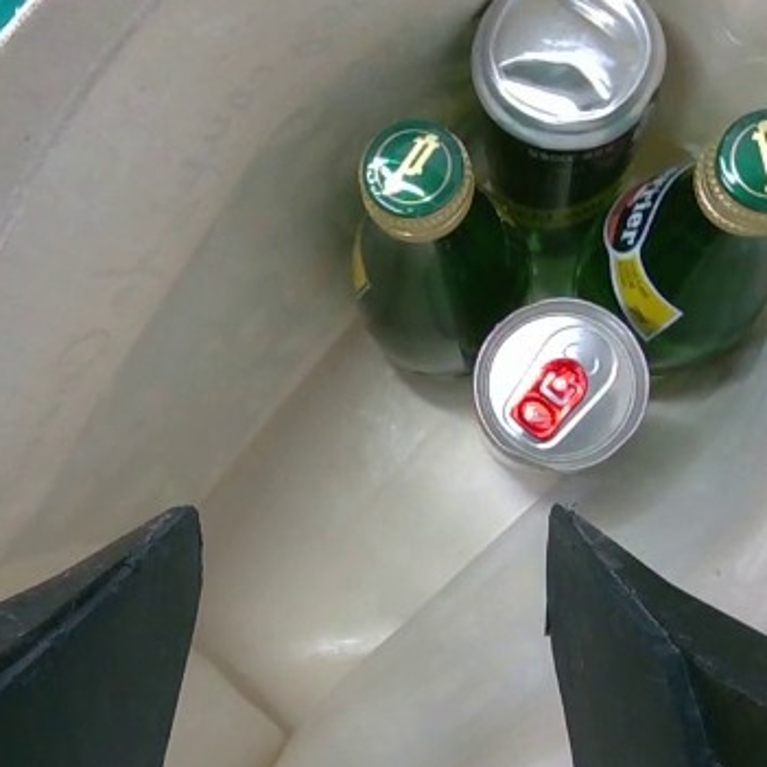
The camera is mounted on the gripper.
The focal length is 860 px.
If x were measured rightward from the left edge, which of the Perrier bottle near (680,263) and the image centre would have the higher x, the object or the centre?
The object.
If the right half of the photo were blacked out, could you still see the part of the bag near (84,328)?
Yes.
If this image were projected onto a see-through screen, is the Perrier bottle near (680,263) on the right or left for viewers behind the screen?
Left.
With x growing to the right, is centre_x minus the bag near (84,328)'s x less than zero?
No.
